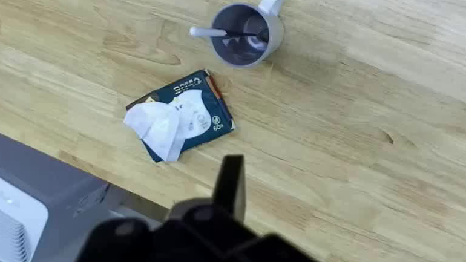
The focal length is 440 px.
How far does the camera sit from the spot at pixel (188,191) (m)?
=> 0.819 metres
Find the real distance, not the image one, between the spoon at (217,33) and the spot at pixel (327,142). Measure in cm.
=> 26.1 centimetres
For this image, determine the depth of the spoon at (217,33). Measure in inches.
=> 23.1 inches
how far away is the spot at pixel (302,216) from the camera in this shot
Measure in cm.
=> 76.2 centimetres
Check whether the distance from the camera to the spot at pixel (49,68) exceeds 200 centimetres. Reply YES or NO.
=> NO
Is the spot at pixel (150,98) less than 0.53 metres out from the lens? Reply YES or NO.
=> NO
